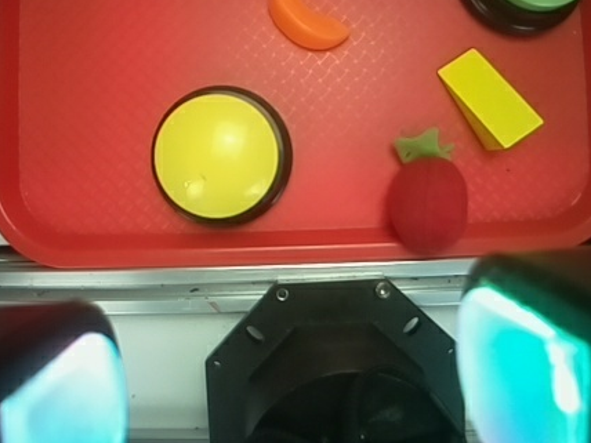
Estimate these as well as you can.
What does the yellow button at [218, 156] measure across? around 8.0 cm
